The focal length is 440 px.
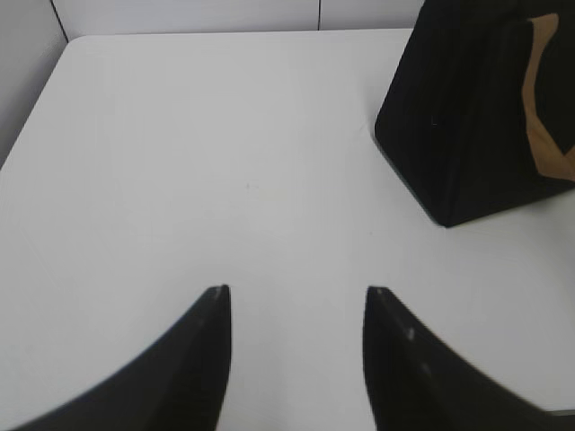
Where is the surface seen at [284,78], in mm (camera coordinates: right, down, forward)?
(-4, -168, 607)

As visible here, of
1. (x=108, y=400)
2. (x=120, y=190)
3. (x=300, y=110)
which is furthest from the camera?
(x=300, y=110)

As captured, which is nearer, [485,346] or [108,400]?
[108,400]

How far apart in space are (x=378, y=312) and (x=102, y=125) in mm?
518

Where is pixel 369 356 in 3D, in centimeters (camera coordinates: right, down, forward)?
(2.0, 3.9, 11.0)

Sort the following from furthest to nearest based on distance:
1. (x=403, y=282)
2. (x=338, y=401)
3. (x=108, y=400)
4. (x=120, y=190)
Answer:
(x=120, y=190), (x=403, y=282), (x=338, y=401), (x=108, y=400)

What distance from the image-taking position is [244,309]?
1.237ft

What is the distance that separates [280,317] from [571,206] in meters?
0.316

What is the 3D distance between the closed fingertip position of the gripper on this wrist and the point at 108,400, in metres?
0.060

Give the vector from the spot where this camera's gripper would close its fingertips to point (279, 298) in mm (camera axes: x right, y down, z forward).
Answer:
(-9, 53, 263)

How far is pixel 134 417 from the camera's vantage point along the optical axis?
2.50 inches

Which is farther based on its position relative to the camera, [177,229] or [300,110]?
[300,110]

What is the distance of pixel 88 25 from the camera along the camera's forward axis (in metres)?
0.676

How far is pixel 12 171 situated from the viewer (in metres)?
0.490

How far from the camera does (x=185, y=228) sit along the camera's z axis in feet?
1.426

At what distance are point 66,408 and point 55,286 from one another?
14.55 inches

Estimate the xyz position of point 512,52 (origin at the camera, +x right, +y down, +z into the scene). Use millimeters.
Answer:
(170, -112, 338)

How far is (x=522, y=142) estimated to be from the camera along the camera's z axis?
391 millimetres

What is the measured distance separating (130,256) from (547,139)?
387mm

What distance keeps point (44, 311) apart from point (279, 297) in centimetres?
19.9

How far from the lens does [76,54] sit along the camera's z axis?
0.654 meters

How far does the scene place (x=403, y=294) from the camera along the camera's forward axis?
0.385 m

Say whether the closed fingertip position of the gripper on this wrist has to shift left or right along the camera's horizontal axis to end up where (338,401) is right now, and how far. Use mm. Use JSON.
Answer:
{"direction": "right", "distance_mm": 35}

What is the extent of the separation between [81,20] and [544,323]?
70.8cm

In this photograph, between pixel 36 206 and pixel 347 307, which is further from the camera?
pixel 36 206

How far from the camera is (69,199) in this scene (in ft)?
1.512

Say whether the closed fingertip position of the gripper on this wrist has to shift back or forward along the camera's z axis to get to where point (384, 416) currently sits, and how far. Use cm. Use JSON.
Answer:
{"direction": "back", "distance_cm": 2.3}
